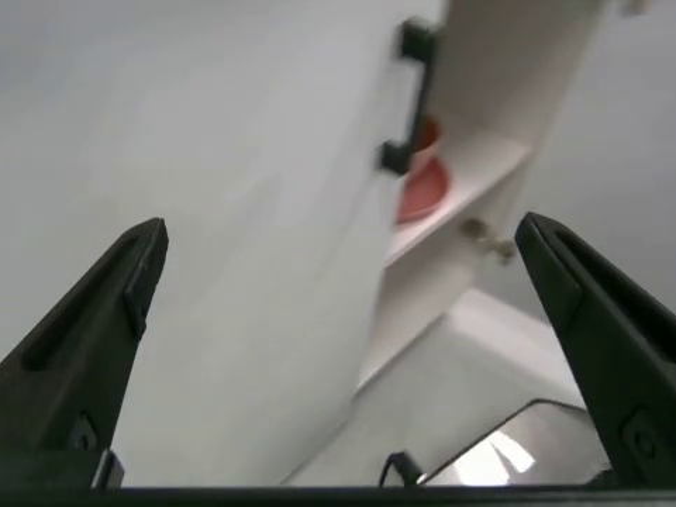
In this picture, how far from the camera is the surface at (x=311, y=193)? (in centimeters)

It's 24.0 cm away.

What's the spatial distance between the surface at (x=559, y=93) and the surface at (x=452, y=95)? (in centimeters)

About 15.7 cm, straight-line.

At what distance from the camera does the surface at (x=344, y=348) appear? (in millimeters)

Its depth is about 446 mm.

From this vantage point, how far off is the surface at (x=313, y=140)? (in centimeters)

Its depth is about 21.4 cm.

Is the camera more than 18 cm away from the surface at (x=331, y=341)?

yes

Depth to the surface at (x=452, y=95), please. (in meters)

About 0.730 m from the camera.

